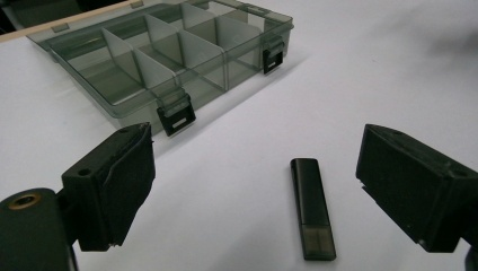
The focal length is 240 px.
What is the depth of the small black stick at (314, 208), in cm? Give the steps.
True size ~ 1.6 cm
Edge pixels: (298, 211), (326, 207)
Apparent size = sqrt((326 - 298)**2 + (211 - 207)**2) = 28 px
Distance = focal length * true size / apparent size = 240 * 1.6 / 28 = 13.7 cm
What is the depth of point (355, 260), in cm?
12.6
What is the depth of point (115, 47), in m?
0.236
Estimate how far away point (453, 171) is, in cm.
6.4
